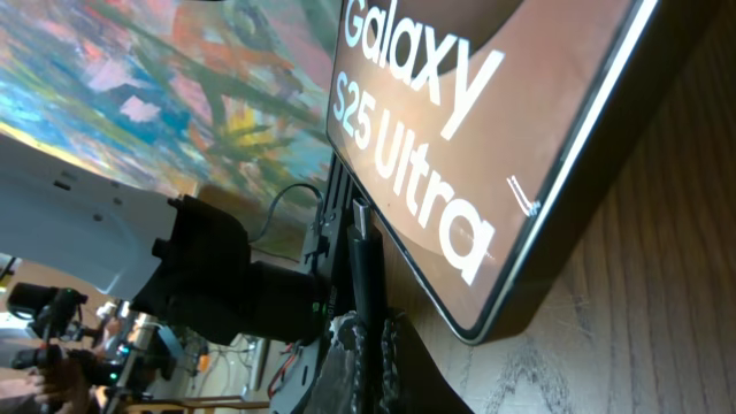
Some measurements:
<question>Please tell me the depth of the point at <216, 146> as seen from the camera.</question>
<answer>roughly 121.2 centimetres</answer>
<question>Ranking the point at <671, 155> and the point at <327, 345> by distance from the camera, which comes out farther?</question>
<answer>the point at <327, 345></answer>
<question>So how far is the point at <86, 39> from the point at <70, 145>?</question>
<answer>roughly 64.2 centimetres</answer>
